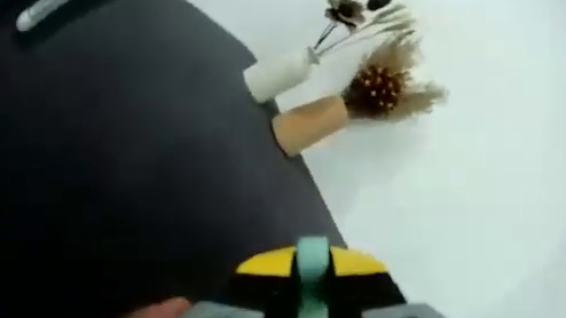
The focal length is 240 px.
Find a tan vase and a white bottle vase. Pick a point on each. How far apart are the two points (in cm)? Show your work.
Tan vase: at (311, 125), depth ≈ 43.1 cm
White bottle vase: at (278, 72), depth ≈ 40.9 cm
Gap across the image ≈ 10.8 cm
Depth gap = 43.1 - 40.9 = 2.2 cm
Straight-line distance = sqrt(gap across the image^2 + depth gap^2) = sqrt(10.8^2 + 2.2^2) = 11.0 cm
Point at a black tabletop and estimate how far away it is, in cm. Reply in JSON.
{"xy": [118, 154], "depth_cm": 10.3}
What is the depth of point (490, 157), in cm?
53.0
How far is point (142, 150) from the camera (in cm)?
12.6
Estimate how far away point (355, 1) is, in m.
0.346
